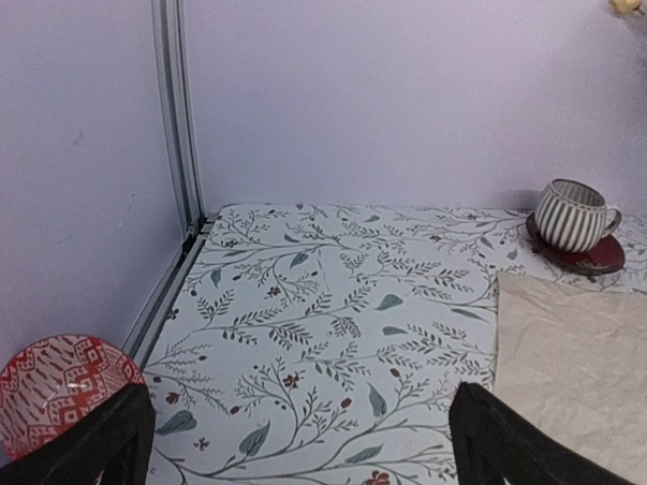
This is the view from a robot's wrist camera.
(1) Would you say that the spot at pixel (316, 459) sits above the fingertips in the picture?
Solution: No
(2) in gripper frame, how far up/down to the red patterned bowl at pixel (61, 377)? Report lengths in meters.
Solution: Down by 0.122 m
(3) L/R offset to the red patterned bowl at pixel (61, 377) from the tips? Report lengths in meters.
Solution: Left by 0.190 m
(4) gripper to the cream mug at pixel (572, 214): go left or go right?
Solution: Right
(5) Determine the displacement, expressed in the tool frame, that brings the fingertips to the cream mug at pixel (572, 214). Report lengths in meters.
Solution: Right by 0.325 m / down by 0.056 m / forward by 0.265 m
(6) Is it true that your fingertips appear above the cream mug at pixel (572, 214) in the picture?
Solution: No
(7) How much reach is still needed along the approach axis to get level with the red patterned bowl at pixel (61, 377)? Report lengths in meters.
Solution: 0.092 m
